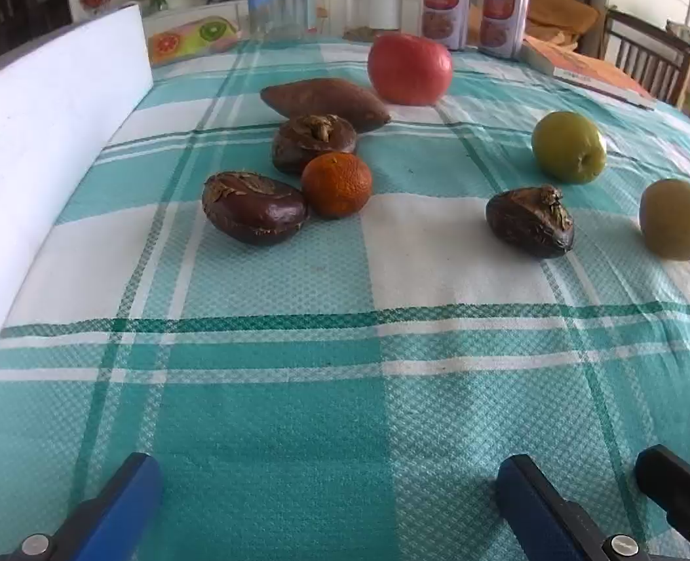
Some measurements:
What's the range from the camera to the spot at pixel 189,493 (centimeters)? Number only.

9.7

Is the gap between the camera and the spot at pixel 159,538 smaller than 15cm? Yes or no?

Yes

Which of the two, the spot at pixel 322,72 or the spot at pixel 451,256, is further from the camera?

spot at pixel 322,72

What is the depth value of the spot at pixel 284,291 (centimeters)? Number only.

15.4

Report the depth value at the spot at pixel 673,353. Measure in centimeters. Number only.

13.6

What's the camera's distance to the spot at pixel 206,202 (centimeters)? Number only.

15.9

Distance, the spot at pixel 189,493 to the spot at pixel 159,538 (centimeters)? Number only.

1.6

